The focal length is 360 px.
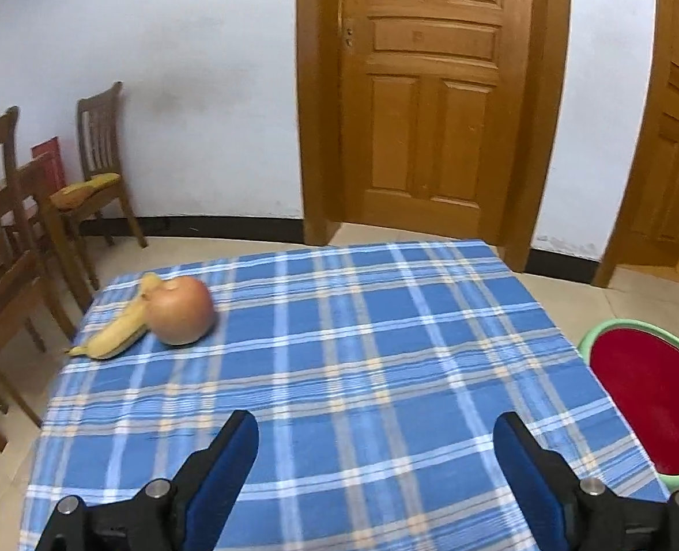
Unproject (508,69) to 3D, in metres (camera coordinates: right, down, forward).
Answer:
(0.643, -0.868, 1.146)

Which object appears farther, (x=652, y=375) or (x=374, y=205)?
(x=374, y=205)

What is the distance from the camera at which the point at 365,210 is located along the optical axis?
1.713 metres

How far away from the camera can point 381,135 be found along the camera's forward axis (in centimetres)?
149.7

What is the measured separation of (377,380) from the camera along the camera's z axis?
291 mm

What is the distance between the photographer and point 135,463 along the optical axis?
222 mm

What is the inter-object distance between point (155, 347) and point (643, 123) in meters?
1.576

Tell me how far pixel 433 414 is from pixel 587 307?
1.312 meters

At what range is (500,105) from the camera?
1.242m

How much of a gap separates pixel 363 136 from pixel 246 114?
20.63 inches

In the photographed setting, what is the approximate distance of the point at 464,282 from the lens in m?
0.412

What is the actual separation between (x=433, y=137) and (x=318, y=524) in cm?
151.2

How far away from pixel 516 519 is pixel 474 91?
149.1 centimetres

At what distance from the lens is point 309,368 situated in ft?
1.004

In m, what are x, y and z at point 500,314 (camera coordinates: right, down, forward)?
(0.175, 0.040, 0.358)

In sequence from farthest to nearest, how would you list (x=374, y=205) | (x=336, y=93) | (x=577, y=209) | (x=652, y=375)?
(x=374, y=205)
(x=336, y=93)
(x=577, y=209)
(x=652, y=375)

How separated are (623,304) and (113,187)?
2454 mm

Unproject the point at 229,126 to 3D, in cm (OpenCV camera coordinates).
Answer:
(-48.5, -65.4, 139.7)

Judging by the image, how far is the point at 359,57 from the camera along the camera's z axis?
4.351ft

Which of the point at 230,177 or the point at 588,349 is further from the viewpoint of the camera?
the point at 230,177

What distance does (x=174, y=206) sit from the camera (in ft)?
5.621

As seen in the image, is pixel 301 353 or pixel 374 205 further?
pixel 374 205

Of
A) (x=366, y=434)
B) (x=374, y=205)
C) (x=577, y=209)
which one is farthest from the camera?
(x=374, y=205)
